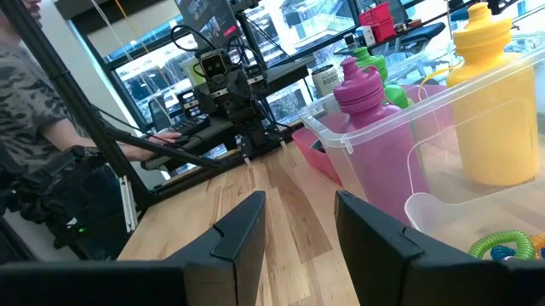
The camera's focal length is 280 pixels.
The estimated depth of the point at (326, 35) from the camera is 3.732 m.
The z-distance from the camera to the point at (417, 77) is 0.406 m.
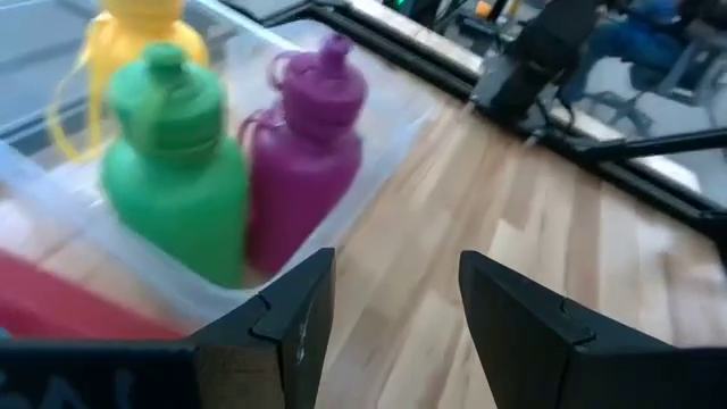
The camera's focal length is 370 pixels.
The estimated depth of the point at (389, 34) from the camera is 0.631 m.
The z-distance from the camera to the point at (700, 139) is 0.473 m.
